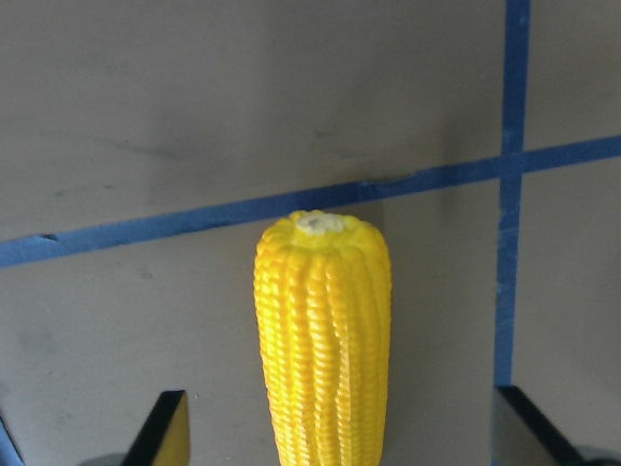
What's the horizontal offset of the corn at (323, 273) from the tool tip in this view (millimeters)?
Answer:
Left by 3 mm
how far away is the corn from the camera in this shot
In millimeters, please.
Answer:
169 mm
What vertical correction in the tool frame aligns the tool tip with the corn (millimeters)?
Answer:
Up by 39 mm
